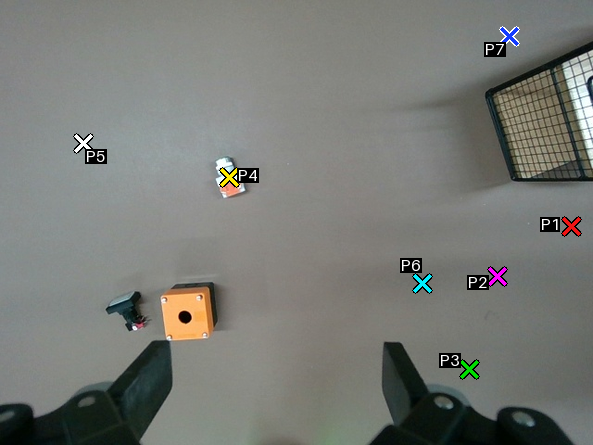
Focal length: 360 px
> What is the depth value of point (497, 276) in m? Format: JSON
{"answer_m": 0.636}
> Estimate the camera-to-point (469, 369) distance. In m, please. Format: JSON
{"answer_m": 0.658}
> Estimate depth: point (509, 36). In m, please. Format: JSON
{"answer_m": 0.584}
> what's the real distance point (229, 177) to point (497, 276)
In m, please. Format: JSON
{"answer_m": 0.498}
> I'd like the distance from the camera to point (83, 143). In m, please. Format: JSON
{"answer_m": 0.607}
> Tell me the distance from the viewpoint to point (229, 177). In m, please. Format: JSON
{"answer_m": 0.585}
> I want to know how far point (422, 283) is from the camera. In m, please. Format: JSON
{"answer_m": 0.637}
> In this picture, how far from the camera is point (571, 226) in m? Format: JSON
{"answer_m": 0.624}
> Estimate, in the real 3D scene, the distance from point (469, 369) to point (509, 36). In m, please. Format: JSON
{"answer_m": 0.581}
